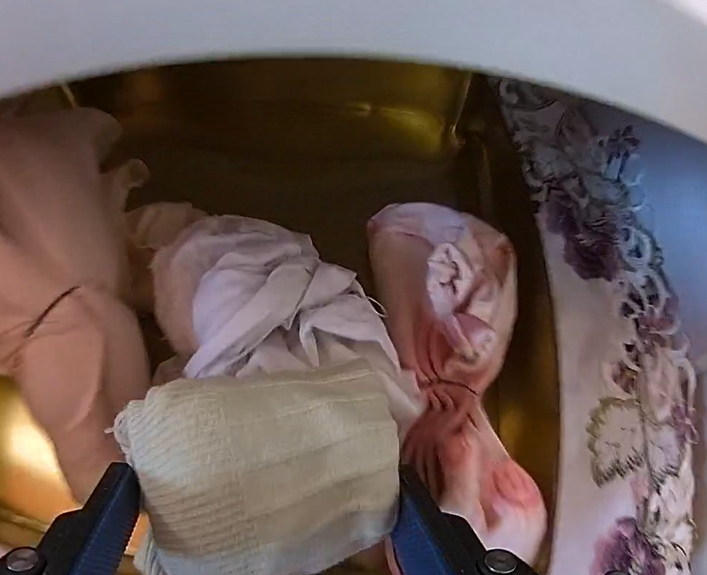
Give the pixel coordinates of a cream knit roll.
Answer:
[264,469]

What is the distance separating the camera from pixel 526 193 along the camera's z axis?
0.20 m

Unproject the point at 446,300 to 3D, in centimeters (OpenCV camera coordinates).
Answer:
(3.4, 0.4, 16.3)

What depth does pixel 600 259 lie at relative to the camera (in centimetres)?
25.3

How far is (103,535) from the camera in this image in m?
0.07

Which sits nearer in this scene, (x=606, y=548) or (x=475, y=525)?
(x=475, y=525)

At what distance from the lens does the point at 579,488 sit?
18.8cm

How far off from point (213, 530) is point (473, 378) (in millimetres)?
100

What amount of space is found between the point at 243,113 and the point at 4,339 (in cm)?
20.7

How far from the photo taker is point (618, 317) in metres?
0.23

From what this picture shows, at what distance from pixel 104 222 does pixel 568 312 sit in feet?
0.78

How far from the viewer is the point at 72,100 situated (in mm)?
247

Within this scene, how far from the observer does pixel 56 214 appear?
14.3cm

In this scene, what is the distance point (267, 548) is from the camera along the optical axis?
9.5cm

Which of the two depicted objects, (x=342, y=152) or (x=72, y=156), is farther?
(x=342, y=152)

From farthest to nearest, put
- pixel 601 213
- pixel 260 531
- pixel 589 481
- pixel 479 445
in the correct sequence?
pixel 601 213 → pixel 589 481 → pixel 479 445 → pixel 260 531

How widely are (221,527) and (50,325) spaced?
100 millimetres

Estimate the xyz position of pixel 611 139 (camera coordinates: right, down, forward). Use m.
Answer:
(0.211, -0.121, 0.303)
